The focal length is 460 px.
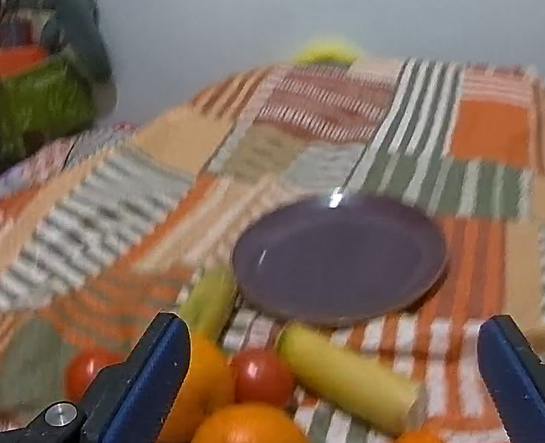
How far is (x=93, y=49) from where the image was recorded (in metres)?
1.563

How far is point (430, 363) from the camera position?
30.3 centimetres

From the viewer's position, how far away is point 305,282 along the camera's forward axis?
1.280 ft

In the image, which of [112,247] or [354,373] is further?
[112,247]

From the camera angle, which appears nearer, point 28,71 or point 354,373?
point 354,373

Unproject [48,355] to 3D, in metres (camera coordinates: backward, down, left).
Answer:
(-0.328, 0.107, 0.183)

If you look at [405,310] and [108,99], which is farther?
[108,99]

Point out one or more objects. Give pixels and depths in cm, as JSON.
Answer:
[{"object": "purple plate", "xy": [339, 260], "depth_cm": 41.0}]

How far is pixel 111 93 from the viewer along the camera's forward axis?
176.1cm

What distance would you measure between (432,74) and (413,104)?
0.339 ft

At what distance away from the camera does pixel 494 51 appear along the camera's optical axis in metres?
1.255

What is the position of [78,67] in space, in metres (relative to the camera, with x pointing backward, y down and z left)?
(-1.585, -0.578, 0.760)

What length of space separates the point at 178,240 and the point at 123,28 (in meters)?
1.423

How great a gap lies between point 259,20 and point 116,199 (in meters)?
1.121

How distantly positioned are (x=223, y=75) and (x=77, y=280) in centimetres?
130.4

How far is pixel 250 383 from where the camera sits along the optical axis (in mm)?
267

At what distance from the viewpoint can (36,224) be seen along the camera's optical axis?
1.586 feet

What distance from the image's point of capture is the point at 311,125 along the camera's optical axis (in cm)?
64.8
